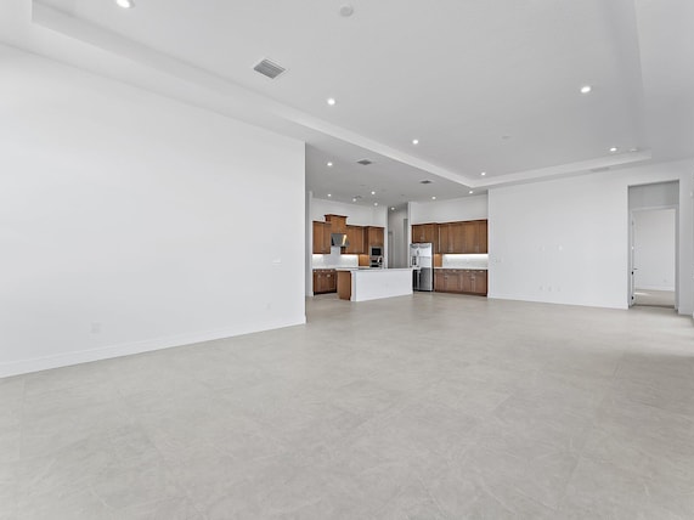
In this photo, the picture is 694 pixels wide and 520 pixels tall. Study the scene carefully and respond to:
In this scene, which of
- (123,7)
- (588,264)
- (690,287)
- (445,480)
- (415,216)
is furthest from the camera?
(415,216)

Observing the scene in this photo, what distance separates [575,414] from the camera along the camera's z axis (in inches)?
100

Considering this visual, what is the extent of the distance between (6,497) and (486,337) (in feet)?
16.5

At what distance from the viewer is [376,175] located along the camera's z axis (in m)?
8.65

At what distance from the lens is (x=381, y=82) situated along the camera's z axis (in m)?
4.42

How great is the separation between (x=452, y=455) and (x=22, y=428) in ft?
9.56

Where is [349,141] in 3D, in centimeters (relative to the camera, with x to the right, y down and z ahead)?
(4, -210, 609)

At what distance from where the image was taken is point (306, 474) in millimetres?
1864

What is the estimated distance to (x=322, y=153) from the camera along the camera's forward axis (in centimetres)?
678

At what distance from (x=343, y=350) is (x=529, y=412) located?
231 centimetres

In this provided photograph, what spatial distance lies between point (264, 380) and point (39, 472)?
1.67m

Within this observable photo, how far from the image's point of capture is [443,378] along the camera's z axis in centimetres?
334

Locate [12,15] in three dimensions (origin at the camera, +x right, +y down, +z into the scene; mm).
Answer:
(-3016, -2211, 3130)

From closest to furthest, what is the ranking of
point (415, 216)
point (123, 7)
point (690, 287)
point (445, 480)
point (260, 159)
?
point (445, 480)
point (123, 7)
point (260, 159)
point (690, 287)
point (415, 216)

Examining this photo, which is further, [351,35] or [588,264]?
[588,264]

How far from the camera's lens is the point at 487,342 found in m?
4.76

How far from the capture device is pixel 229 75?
4.31 m

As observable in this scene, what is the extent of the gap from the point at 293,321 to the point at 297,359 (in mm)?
2020

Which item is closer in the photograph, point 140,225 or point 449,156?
point 140,225

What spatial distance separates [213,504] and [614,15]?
15.8 ft

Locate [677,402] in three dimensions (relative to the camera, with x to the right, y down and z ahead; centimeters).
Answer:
(268, 116, 277)

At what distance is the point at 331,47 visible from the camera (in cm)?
370

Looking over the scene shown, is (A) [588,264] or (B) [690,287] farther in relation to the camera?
(A) [588,264]
